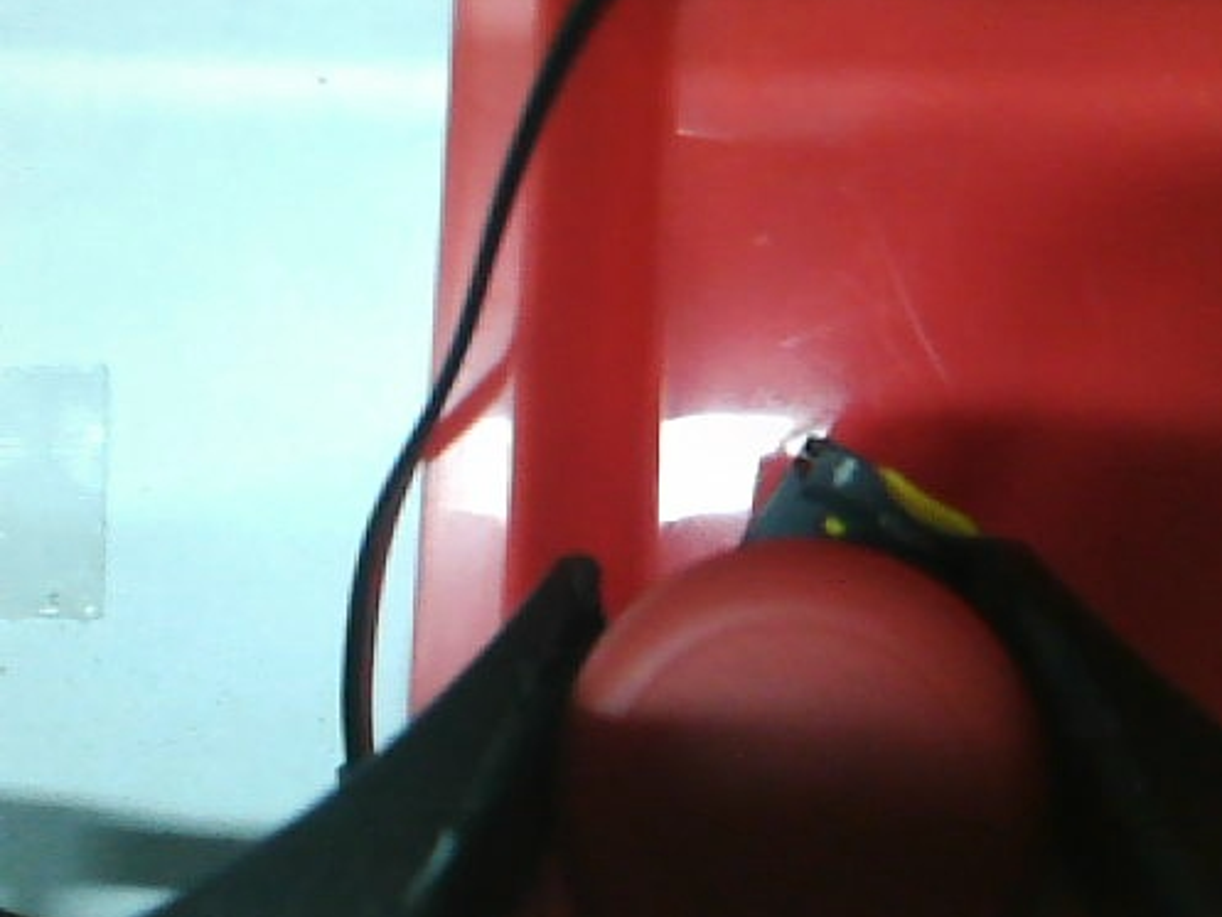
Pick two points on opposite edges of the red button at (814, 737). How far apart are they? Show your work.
Physical span: about 3.2 cm
Edge pixels: (571, 737), (1036, 737)
Span in pixels = 1036 - 571 = 465 px
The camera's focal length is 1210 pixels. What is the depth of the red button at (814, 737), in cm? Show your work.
Distance = focal length * physical span / span in pixels = 1210 * 3.2 / 465 = 8.3 cm
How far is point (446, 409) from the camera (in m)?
0.161
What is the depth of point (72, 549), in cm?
19.4
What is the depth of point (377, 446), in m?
0.191
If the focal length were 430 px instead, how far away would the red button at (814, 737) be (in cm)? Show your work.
Distance = focal length * physical span / span in pixels = 430 * 3.2 / 465 = 3.0 cm
